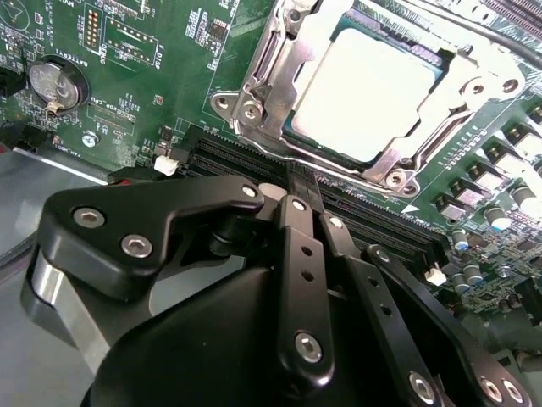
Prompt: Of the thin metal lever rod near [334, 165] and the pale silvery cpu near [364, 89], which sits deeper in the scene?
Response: The thin metal lever rod

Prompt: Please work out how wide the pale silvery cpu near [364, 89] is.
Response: Roughly 4.4 centimeters

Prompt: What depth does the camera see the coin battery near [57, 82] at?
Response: Roughly 13.6 centimeters

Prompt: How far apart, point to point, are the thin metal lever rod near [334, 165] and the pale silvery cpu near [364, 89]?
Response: Roughly 3.6 centimeters

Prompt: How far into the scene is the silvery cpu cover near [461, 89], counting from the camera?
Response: Roughly 11.8 centimeters

